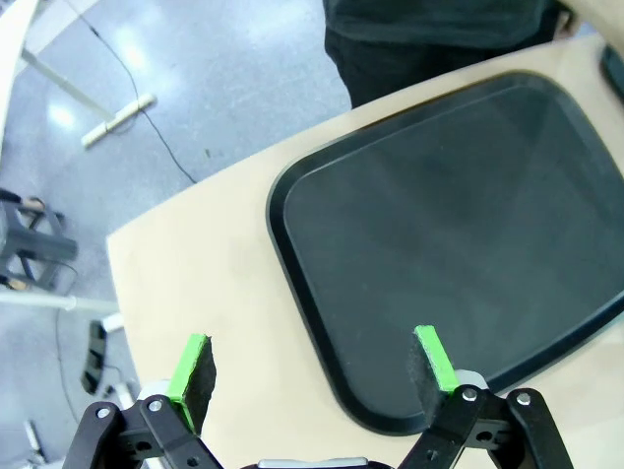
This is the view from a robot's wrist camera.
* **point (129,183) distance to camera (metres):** 1.5
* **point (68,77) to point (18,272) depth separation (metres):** 0.3
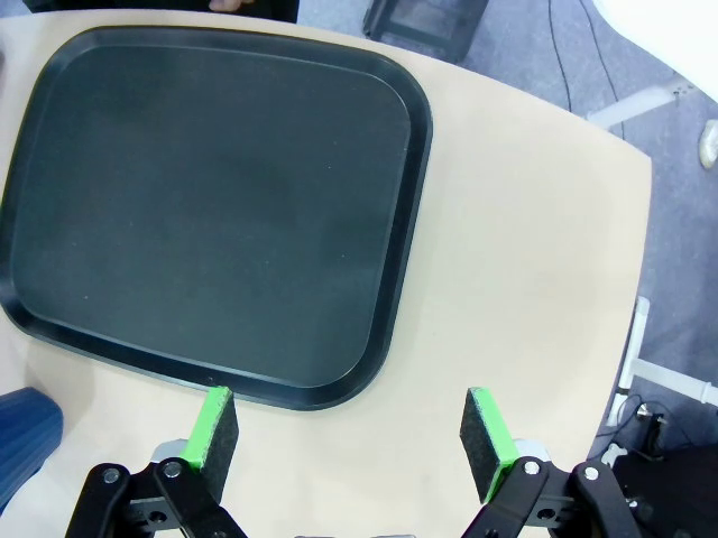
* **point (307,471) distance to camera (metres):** 0.3
